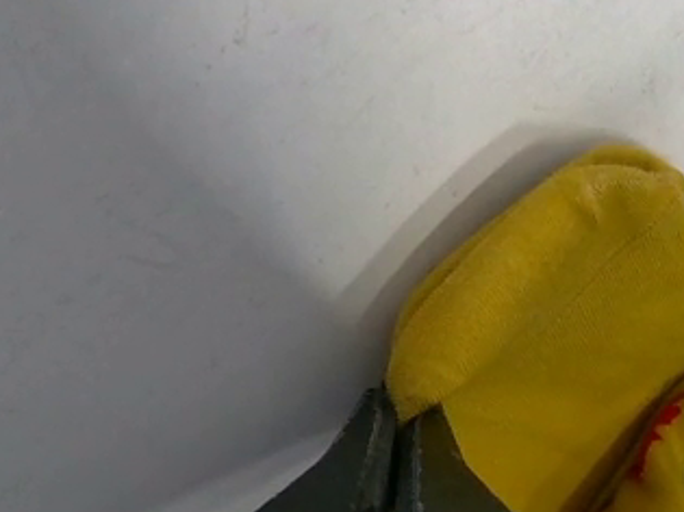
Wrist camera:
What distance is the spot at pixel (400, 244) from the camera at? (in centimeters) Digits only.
14.2

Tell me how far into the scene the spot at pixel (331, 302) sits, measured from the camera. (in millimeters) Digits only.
139

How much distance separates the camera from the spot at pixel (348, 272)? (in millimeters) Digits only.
139

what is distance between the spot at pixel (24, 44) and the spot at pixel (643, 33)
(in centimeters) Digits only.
10.5

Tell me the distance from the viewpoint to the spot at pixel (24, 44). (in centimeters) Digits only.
10.2

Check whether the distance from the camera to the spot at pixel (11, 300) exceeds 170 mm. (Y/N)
N

